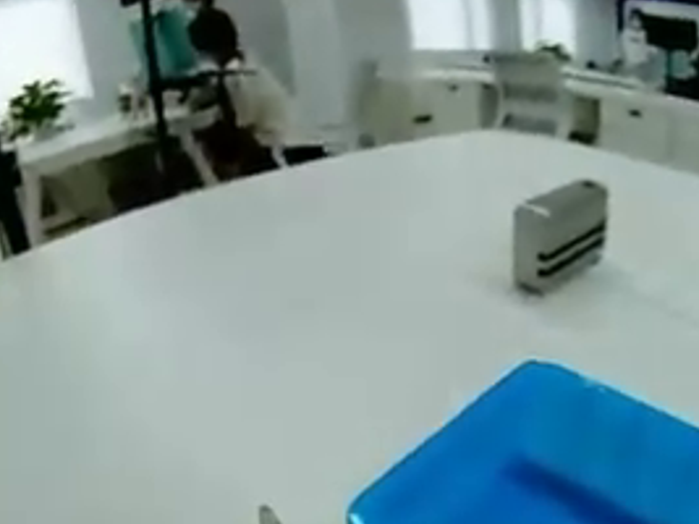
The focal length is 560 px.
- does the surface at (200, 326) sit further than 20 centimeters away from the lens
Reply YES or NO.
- YES
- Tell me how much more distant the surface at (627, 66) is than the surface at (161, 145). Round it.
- 278 centimeters
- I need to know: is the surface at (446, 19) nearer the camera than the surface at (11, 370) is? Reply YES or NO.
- NO
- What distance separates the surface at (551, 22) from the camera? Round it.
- 560 centimeters
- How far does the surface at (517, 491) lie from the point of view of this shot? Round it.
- 22 centimeters
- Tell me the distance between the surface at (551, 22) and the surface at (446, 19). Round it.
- 147 centimeters
